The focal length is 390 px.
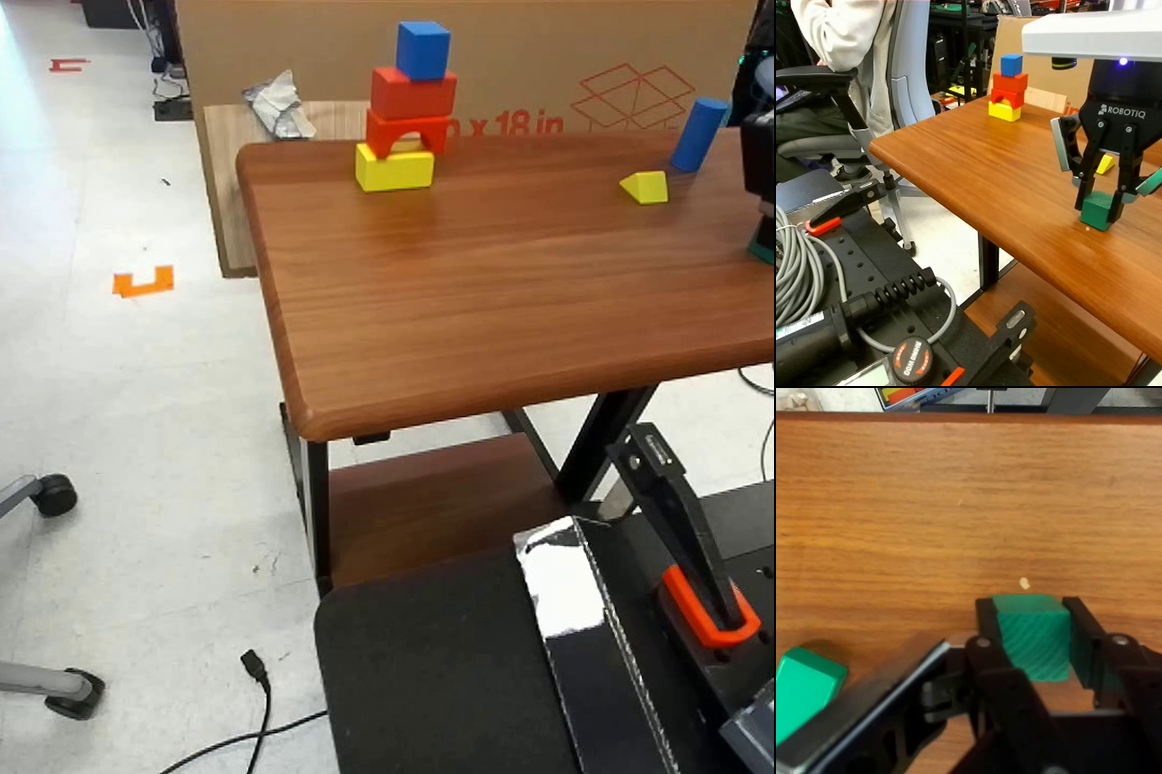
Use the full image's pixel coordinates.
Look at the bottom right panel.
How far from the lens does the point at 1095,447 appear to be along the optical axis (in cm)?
17.8

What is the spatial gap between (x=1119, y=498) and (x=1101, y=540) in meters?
0.02

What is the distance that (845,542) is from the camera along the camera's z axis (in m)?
0.19

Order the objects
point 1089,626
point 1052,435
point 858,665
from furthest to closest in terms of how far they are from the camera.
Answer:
point 858,665
point 1052,435
point 1089,626

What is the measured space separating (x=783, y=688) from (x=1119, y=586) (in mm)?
169

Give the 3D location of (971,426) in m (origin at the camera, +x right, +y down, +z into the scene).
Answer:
(0.001, -0.071, 0.181)

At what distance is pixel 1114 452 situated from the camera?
7.00 inches

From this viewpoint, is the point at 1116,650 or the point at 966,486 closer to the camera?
the point at 1116,650

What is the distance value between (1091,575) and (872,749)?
13.0 centimetres

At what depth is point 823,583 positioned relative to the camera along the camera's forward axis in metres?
0.20

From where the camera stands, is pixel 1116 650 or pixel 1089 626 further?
pixel 1089 626

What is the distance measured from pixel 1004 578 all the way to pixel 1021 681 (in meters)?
0.09

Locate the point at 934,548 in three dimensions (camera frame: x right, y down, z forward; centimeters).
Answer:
(-1.7, -1.6, 19.0)

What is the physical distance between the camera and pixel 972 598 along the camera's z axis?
0.19 meters

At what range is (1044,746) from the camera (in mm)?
75

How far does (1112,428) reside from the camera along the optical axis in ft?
0.58

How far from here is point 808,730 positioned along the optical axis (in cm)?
8.7

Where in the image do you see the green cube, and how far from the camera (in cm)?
[1035, 645], 15.9 cm
